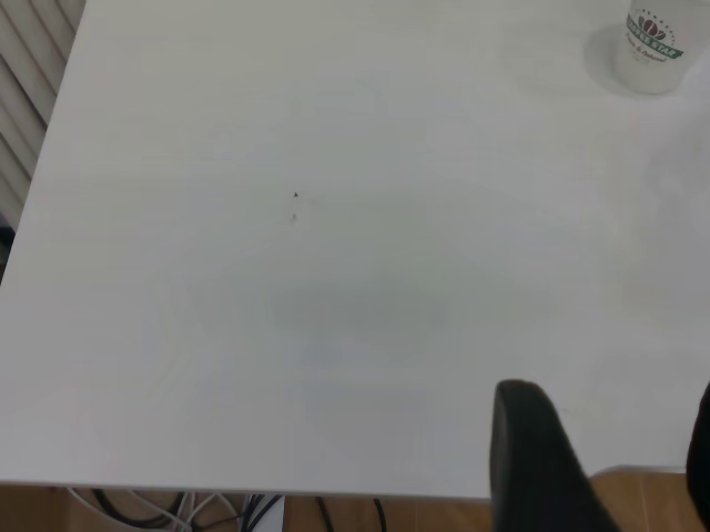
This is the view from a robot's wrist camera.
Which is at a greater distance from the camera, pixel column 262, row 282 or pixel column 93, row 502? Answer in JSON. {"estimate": "pixel column 93, row 502"}
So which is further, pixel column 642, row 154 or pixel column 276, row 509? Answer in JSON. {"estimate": "pixel column 276, row 509"}
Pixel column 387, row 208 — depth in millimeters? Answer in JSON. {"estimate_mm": 565}
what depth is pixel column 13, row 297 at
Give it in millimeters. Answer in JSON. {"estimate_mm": 534}
